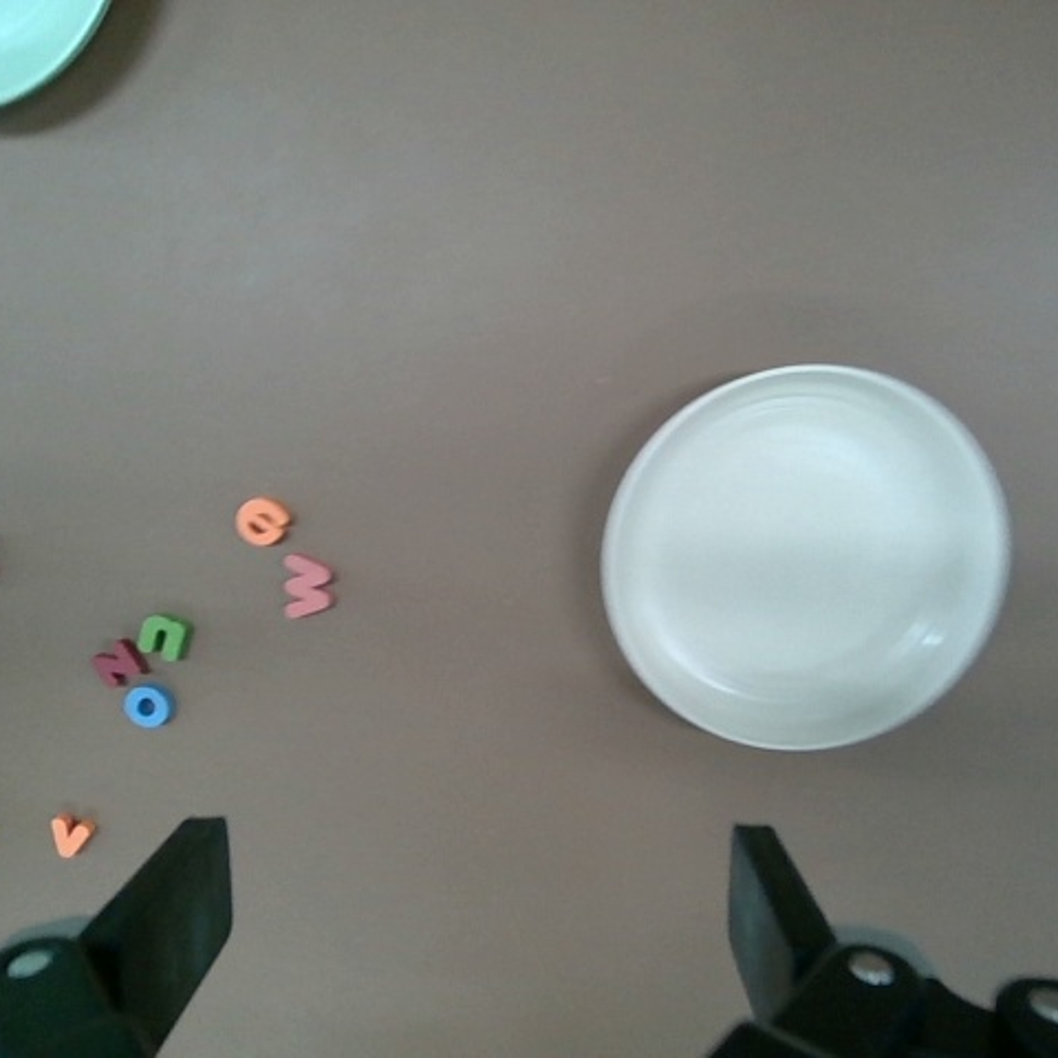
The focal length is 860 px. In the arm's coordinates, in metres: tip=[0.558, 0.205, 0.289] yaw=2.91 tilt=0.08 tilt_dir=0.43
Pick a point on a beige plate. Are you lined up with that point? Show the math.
Beige plate: at (805, 556)
Where the gripper would land: (555, 550)
Offset right in the picture ≈ 0.132 m
Offset up in the picture ≈ -0.003 m
Picture right, in the arm's axes = (cos(yaw), sin(yaw)) = (cos(2.91), sin(2.91)) = (-0.973, 0.230)
Picture up, in the arm's axes = (-sin(yaw), cos(yaw)) = (-0.230, -0.973)
Move = offset right * picture right + offset up * picture up = 0.132 * (-0.973, 0.230) + (-0.003) * (-0.230, -0.973) = (-0.128, 0.033) m
New position = tip + move = (0.558, 0.205) + (-0.128, 0.033) = (0.430, 0.238) m
Distance to move = sqrt((-0.128)^2 + 0.033^2) = 0.132 m
Lined up (within 0.02 m)? 0.132 >= 0.02, so no
